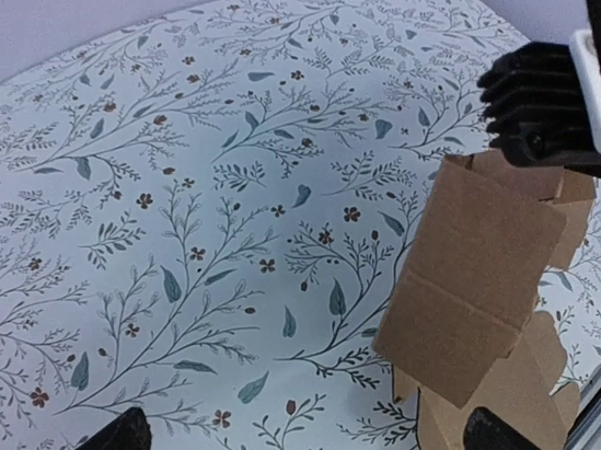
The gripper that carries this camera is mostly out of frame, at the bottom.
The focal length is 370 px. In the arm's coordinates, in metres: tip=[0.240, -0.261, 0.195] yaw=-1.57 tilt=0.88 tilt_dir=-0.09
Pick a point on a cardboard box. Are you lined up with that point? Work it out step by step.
Cardboard box: at (464, 341)
Where the gripper would land if lowered vertically: (279, 419)
Gap right in the picture ≈ 0.063 m
Gap up in the picture ≈ 0.031 m
Picture right, in the arm's axes = (cos(yaw), sin(yaw)) = (cos(-1.57), sin(-1.57)) = (0.001, -1.000)
Picture up, in the arm's axes = (-sin(yaw), cos(yaw)) = (1.000, 0.001)
Move = gap right × picture right + gap up × picture up = 0.063 × (0.001, -1.000) + 0.031 × (1.000, 0.001) = (0.031, -0.063) m
New position = tip + move = (0.240, -0.261) + (0.031, -0.063) = (0.271, -0.324) m
Distance to move = √(0.031² + (-0.063)²) = 0.070 m
Lined up (within 0.02 m)? 0.070 ≥ 0.02, so no
